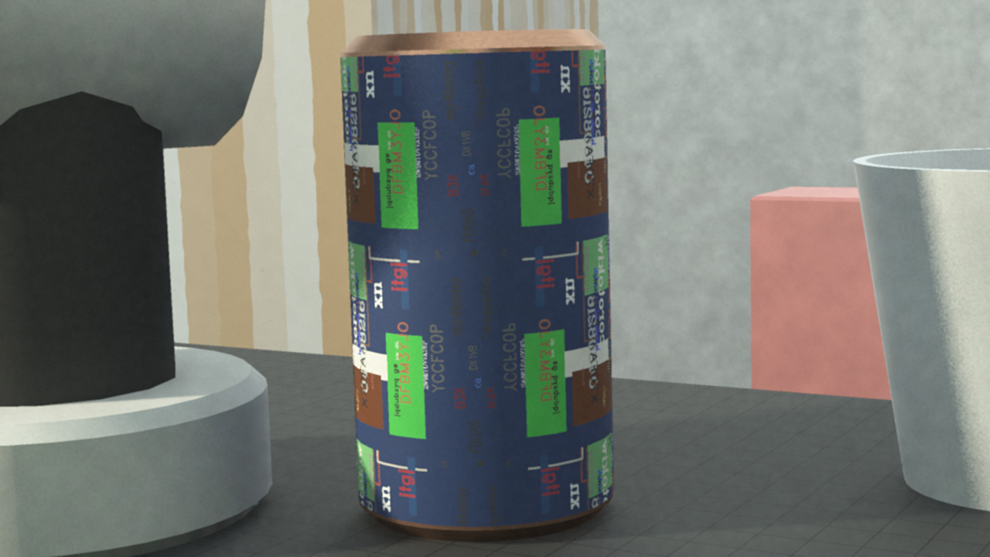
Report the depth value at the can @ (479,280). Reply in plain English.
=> 37.9 cm or so.
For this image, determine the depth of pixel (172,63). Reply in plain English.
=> Pixel (172,63) sits about 39.8 cm away.
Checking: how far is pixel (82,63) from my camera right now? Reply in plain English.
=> Around 38.4 cm.
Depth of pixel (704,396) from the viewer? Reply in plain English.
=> I'd estimate 55.0 cm.
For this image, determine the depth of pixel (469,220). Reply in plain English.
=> 37.7 cm from the camera.
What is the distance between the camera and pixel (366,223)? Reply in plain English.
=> 39.1 cm.
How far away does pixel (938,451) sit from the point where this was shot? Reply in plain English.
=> I'd say 41.2 cm.
